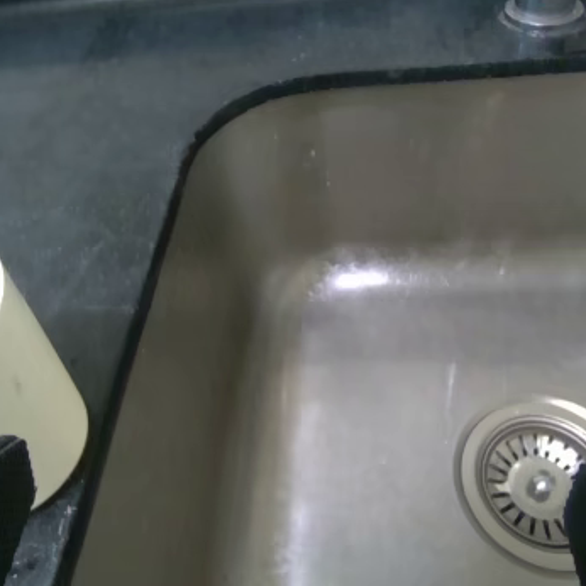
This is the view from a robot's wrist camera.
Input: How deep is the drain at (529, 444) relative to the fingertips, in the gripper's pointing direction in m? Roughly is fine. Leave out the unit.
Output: 0.22
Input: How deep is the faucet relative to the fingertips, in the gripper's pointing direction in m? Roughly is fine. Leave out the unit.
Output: 0.33
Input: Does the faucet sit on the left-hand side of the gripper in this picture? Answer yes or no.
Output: No.
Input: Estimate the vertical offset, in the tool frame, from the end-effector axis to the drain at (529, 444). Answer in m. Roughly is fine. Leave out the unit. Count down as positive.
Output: 0.21
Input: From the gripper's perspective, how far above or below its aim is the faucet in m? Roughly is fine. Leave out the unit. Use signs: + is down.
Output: -0.06
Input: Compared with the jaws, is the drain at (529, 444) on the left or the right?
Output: right
